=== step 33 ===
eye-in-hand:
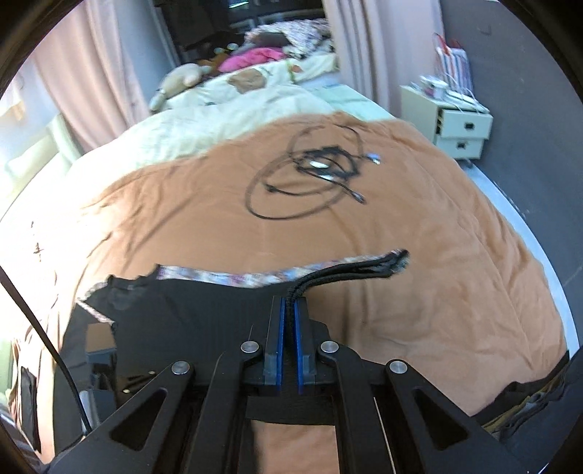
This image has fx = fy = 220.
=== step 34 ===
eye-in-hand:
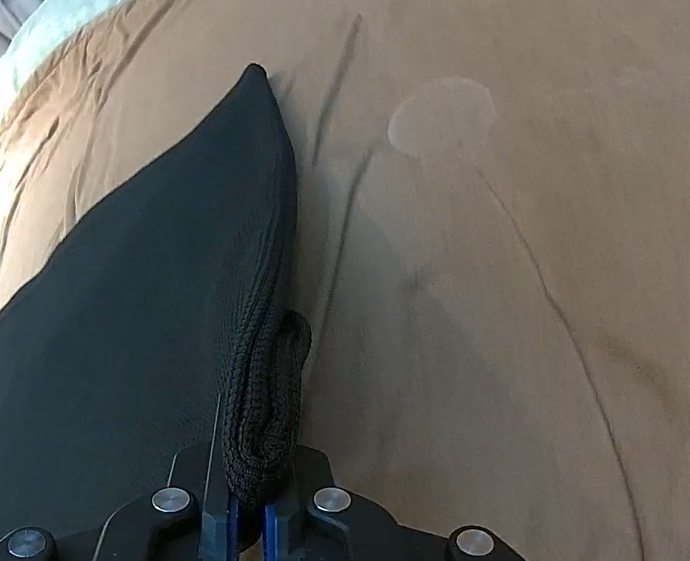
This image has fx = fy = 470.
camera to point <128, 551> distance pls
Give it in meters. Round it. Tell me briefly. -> Approximately 0.06 meters.
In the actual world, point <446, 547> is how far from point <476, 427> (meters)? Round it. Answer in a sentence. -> My estimate is 0.08 meters.
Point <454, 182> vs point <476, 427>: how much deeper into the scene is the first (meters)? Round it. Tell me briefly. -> 0.06 meters behind.
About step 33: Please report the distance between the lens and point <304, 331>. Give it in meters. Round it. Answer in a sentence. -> It's about 0.09 meters away.
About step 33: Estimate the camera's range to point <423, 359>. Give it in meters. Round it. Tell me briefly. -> Maybe 0.22 meters.
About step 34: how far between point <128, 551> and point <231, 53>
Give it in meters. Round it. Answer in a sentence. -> They're about 0.46 meters apart.
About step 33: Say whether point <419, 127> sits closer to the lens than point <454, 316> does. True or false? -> false
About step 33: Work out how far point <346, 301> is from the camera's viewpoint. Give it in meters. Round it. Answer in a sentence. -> The depth is 0.27 meters.
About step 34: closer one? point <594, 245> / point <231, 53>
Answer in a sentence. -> That would be point <594, 245>.
